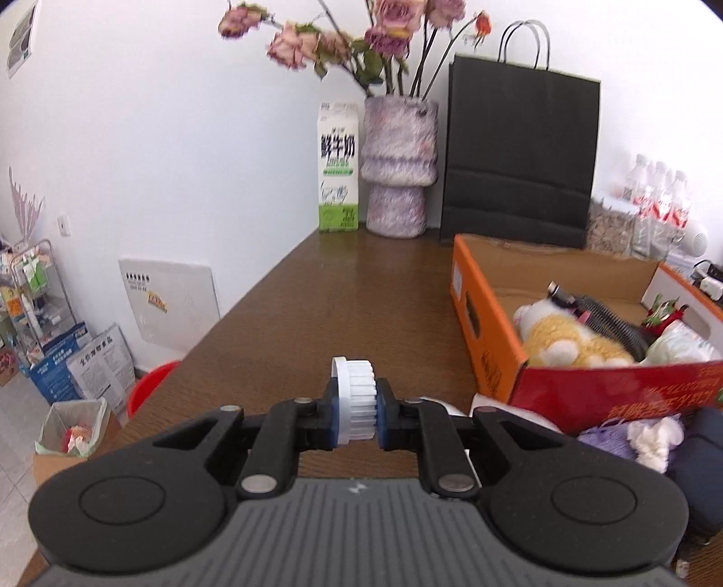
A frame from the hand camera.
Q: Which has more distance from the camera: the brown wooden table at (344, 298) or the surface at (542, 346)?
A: the brown wooden table at (344, 298)
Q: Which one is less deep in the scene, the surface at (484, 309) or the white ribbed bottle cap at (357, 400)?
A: the white ribbed bottle cap at (357, 400)
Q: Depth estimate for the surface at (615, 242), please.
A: 47.0 centimetres
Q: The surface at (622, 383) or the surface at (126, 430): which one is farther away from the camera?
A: the surface at (126, 430)
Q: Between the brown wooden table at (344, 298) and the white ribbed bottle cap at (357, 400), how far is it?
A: 26.9 centimetres
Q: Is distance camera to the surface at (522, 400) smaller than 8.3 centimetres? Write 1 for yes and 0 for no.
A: 0
